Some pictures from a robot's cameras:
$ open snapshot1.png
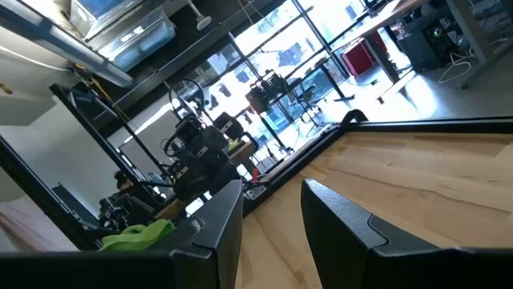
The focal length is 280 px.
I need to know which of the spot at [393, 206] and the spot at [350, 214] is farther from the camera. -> spot at [393, 206]
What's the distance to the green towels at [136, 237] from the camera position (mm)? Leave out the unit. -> 553
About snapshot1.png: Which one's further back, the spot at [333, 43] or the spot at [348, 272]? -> spot at [333, 43]
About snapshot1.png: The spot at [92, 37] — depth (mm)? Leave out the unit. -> 3379
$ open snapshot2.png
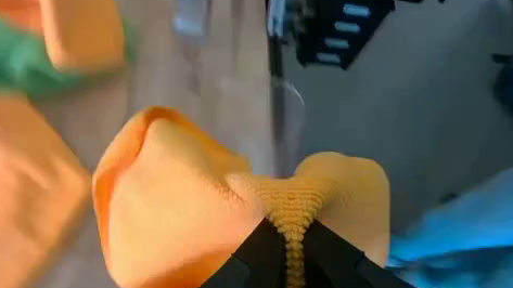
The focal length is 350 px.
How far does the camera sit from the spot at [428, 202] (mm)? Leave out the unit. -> 1501
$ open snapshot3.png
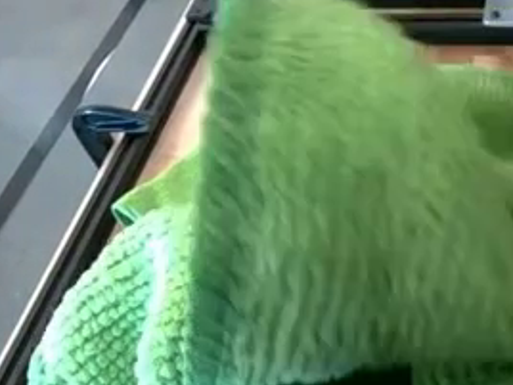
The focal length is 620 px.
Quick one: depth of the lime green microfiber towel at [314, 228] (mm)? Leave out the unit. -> 78
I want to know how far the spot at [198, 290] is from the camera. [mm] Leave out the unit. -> 79
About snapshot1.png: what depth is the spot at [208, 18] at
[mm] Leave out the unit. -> 4265
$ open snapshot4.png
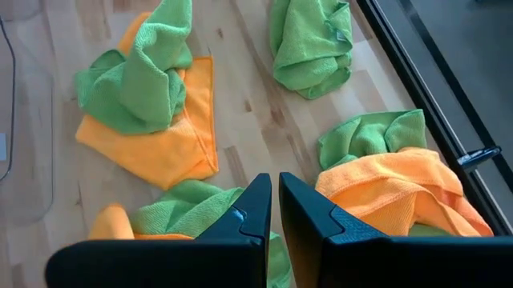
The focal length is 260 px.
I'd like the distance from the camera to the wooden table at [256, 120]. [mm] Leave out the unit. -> 405
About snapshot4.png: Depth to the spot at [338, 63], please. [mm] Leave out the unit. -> 420
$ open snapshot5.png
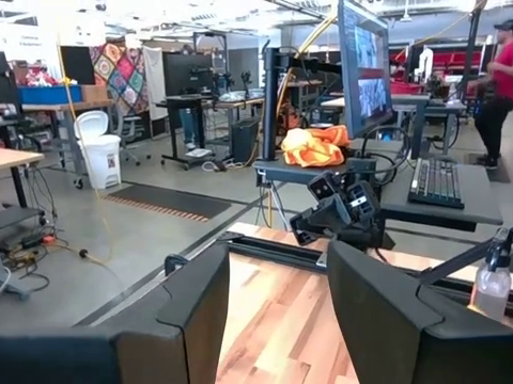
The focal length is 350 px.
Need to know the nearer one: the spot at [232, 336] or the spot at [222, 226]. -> spot at [232, 336]
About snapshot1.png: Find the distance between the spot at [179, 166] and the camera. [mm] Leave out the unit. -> 609
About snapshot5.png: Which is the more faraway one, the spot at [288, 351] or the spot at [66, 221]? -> spot at [66, 221]
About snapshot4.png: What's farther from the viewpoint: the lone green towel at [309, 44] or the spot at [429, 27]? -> spot at [429, 27]
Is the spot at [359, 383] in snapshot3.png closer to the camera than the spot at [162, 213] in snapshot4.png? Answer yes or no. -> Yes
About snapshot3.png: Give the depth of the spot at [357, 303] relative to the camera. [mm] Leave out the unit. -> 78
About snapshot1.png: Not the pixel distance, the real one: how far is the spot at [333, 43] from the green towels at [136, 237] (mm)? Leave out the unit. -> 4419
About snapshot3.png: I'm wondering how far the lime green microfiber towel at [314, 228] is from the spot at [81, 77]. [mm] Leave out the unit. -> 2319
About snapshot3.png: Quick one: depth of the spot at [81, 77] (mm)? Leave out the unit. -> 2286
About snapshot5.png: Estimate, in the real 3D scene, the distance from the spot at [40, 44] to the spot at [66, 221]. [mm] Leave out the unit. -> 2889
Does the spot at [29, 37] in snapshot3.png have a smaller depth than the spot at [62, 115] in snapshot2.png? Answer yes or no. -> No
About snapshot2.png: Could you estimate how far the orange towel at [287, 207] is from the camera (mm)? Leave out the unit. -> 95
